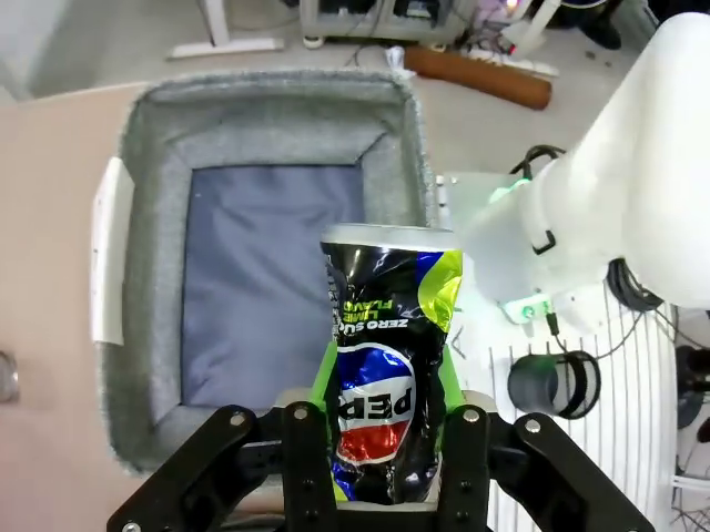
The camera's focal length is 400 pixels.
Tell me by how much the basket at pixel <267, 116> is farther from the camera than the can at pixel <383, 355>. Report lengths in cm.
19.7 cm.

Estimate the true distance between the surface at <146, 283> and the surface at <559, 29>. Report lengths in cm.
221.3 cm.

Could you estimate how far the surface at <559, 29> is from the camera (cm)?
163.1 cm.

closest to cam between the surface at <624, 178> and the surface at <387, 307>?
The surface at <387, 307>.

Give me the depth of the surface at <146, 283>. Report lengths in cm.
30.0 cm.

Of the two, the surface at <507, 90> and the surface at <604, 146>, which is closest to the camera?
The surface at <604, 146>.

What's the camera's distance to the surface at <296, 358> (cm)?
32.7 cm.

